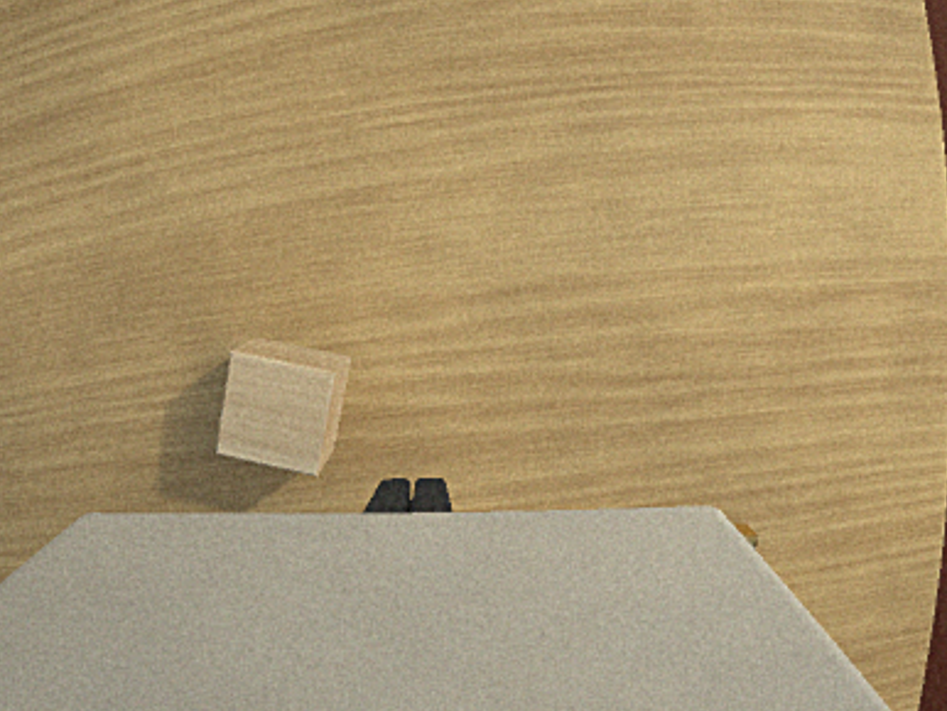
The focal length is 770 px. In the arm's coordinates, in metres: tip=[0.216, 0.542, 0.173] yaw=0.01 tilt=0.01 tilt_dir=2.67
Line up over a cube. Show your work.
Cube: at (283, 405)
Spot straight below the gripper: (431, 418)
Offset right in the picture ≈ -0.037 m
Offset up in the picture ≈ 0.010 m
Picture right, in the arm's axes = (cos(yaw), sin(yaw)) = (cos(0.01), sin(0.01)) = (1.000, 0.010)
Picture up, in the arm's axes = (-sin(yaw), cos(yaw)) = (-0.010, 1.000)
Move = offset right · picture right + offset up · picture up = -0.037 · (1.000, 0.010) + 0.010 · (-0.010, 1.000) = (-0.037, 0.010) m
Target = tip + move = (0.216, 0.542) + (-0.037, 0.010) = (0.179, 0.552) m
Length of the move = √((-0.037)² + 0.010²) = 0.038 m
Lined up before the move (within 0.02 m)? 0.038 ≥ 0.02, so no
